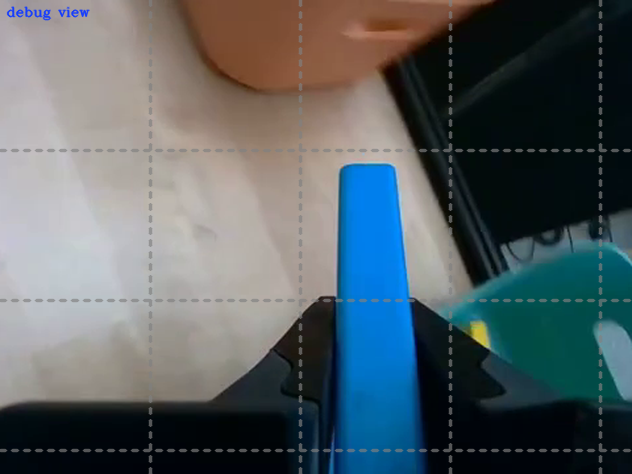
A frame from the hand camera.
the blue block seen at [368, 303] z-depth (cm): 8.6
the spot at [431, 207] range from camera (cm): 35.7
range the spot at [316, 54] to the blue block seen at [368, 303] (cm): 21.2
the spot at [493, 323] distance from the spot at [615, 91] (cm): 108.5
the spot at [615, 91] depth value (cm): 109.0
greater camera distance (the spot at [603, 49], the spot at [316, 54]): spot at [603, 49]
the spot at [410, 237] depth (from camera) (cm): 33.7
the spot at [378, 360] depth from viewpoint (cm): 7.9
